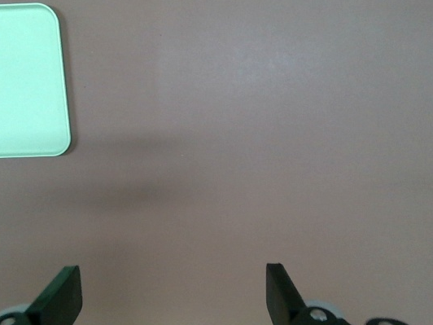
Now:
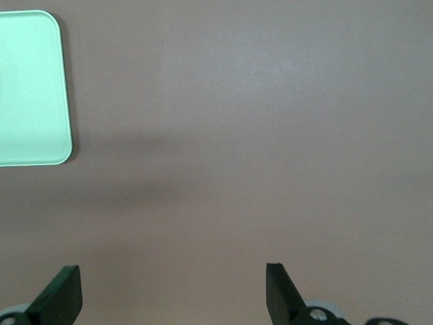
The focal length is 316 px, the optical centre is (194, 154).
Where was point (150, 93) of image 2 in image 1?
[148, 86]
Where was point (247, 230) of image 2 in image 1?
[242, 221]
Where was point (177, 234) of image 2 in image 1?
[174, 226]
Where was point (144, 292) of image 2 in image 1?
[141, 283]
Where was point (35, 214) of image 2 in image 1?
[33, 206]
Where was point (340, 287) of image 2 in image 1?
[334, 278]
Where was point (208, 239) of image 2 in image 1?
[205, 231]
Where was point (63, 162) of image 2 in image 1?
[61, 154]
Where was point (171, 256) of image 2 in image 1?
[168, 247]
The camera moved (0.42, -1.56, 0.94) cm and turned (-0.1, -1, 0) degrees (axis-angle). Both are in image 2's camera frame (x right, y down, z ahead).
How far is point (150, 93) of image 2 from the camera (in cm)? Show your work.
In image 1: (148, 86)
Lens distortion: small
With the camera's turn undone = (148, 86) rotated by (0.1, 1, 0) degrees = (154, 86)
Shift in y = 86 - 93 = -7 px, too small to triangulate
Depth by eye ≈ 55.2 cm
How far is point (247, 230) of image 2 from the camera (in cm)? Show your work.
In image 1: (242, 221)
Lens distortion: small
With the camera's turn undone = (242, 221) rotated by (0.1, 1, 0) degrees = (248, 221)
Shift in y = 221 - 230 = -9 px, too small to triangulate
Depth by eye ≈ 59.1 cm
